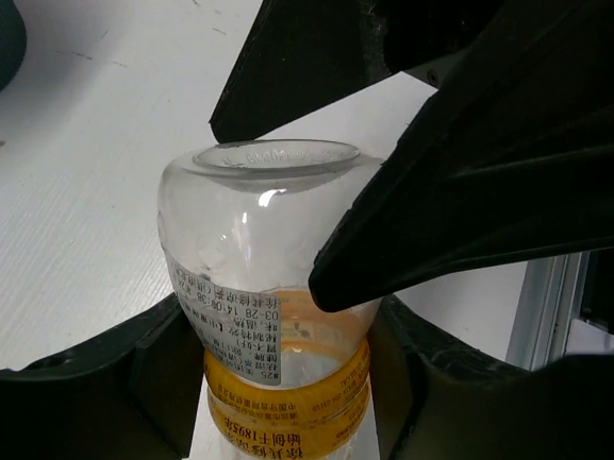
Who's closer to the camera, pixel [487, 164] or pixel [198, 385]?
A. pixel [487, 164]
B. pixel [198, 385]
A
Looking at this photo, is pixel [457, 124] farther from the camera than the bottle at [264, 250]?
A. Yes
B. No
B
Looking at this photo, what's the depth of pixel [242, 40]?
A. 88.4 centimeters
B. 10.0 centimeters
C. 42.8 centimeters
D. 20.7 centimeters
C
